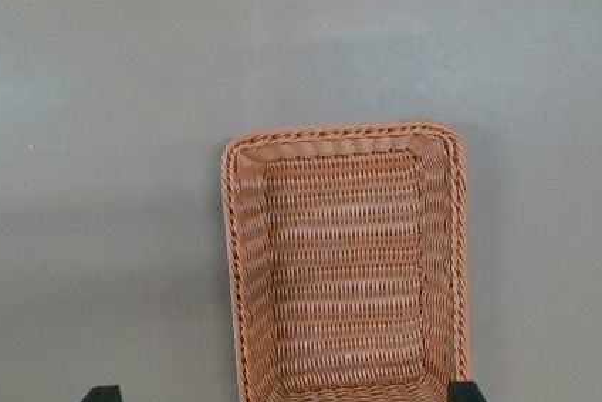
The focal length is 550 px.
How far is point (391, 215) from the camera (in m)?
0.608
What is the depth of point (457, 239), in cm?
55.4
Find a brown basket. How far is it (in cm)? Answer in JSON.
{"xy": [345, 215], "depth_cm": 60.9}
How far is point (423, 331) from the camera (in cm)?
62.5
